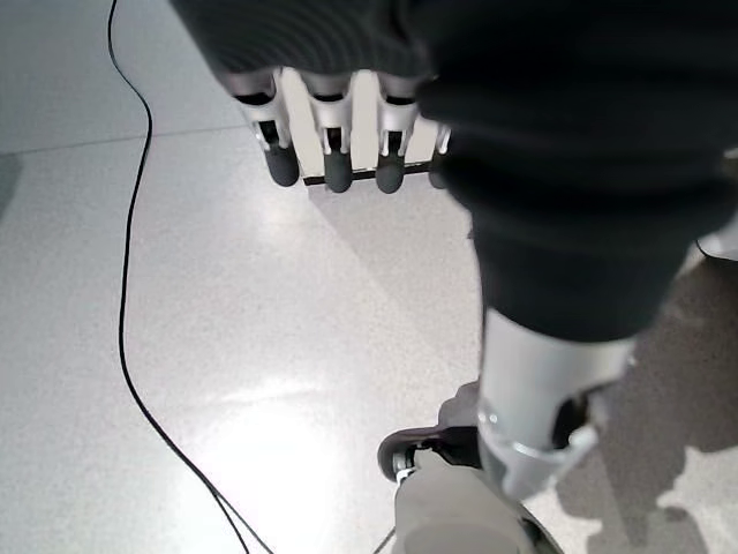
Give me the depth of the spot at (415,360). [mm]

519 millimetres

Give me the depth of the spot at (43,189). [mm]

653 millimetres

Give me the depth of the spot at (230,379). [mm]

528 millimetres

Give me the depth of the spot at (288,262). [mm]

575 millimetres

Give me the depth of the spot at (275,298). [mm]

560 millimetres

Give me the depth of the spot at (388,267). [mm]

566 millimetres

